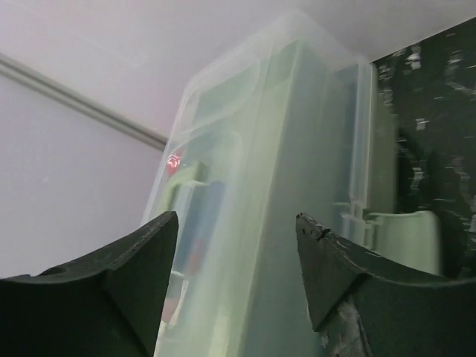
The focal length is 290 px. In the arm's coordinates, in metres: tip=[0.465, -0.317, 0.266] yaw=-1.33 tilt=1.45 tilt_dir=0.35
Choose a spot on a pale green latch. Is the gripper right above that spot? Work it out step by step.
Pale green latch: at (397, 230)
Where the gripper would land: (295, 243)
Gap right in the picture ≈ 0.037 m
Gap up in the picture ≈ 0.025 m
Picture right, in the arm's axes = (cos(yaw), sin(yaw)) = (cos(-1.33), sin(-1.33)) = (0.238, -0.971)
Picture up, in the arm's axes = (-sin(yaw), cos(yaw)) = (0.971, 0.238)
Move = gap right · picture right + gap up · picture up = 0.037 · (0.238, -0.971) + 0.025 · (0.971, 0.238) = (0.033, -0.030) m
New position = tip + move = (0.465, -0.317) + (0.033, -0.030) = (0.498, -0.347) m
Distance to move = √(0.033² + (-0.030)²) = 0.045 m
Lined up (within 0.02 m)? 0.045 ≥ 0.02, so no
